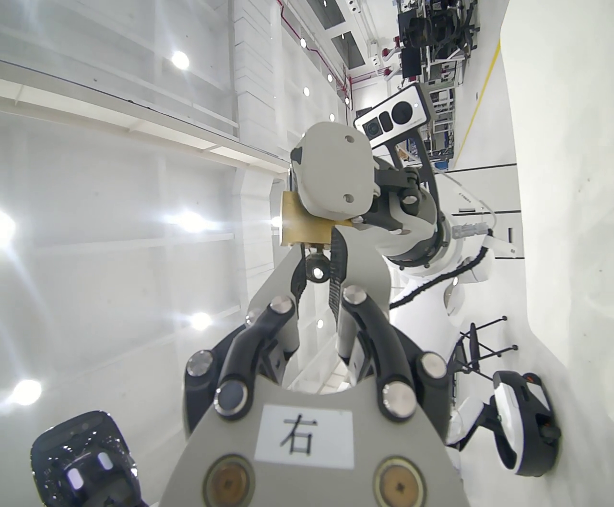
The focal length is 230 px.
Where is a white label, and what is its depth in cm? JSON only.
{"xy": [293, 435], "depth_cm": 5.1}
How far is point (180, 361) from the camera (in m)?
3.257
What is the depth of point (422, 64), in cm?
384.1
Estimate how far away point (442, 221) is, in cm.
21.8
